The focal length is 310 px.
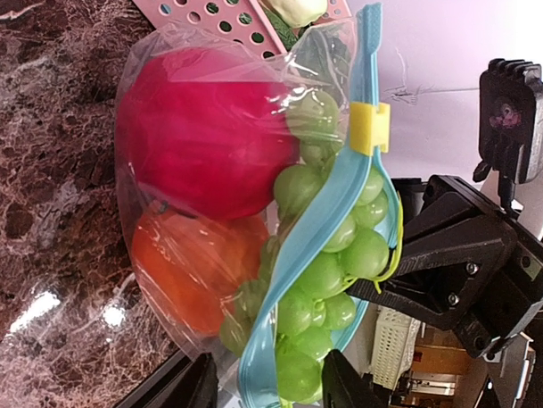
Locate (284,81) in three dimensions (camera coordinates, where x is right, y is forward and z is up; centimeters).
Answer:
(0.5, 10.3, 4.3)

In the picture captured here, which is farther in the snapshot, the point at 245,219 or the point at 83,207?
the point at 83,207

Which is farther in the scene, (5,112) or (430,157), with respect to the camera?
(430,157)

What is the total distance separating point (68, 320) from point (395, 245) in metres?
0.170

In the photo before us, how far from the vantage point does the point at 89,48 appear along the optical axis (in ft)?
0.465

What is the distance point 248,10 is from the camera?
147 mm

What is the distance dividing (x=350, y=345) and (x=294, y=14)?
55.8 centimetres

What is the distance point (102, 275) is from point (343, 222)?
0.448 ft

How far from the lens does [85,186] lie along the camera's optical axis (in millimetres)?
147

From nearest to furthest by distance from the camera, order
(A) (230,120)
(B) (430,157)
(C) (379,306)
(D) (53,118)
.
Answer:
(A) (230,120)
(D) (53,118)
(B) (430,157)
(C) (379,306)

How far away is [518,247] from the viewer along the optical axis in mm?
122

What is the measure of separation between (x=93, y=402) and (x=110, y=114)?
0.175m

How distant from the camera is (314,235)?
3.45 inches

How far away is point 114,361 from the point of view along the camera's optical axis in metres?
0.154

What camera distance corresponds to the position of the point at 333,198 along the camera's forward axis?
3.53 inches

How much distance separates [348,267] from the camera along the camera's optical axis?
0.111 meters

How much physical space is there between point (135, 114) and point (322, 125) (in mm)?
68

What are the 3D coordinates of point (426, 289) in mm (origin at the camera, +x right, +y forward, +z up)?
(87, 151, -47)

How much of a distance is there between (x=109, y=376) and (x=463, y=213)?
0.222 metres

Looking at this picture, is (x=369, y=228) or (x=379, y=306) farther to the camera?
(x=379, y=306)

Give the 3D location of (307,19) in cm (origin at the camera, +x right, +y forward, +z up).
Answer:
(3.5, 25.4, 17.5)

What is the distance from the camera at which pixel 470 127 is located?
558 mm

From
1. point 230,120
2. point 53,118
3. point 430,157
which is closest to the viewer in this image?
point 230,120
